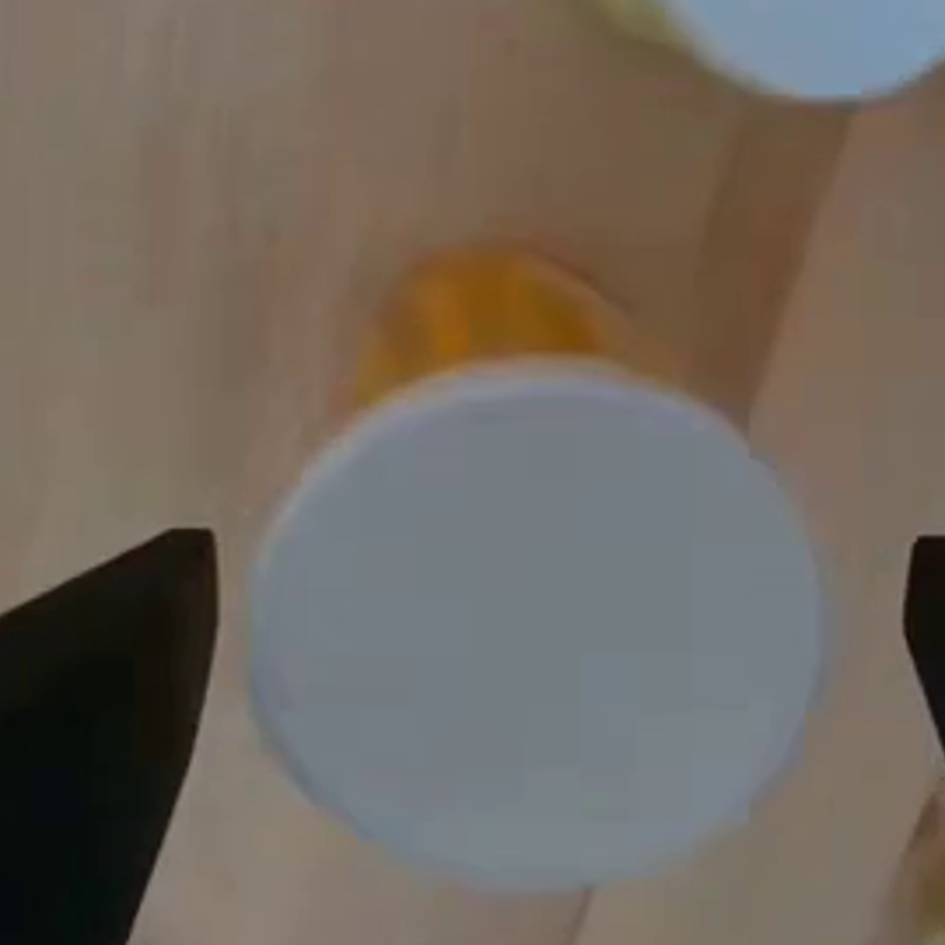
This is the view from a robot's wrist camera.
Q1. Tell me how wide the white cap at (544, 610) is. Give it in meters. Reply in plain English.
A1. The physical width of the white cap at (544, 610) comes out to 0.046 m.

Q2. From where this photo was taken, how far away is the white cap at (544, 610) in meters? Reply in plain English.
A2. The white cap at (544, 610) lies at roughly 0.091 m from the camera.

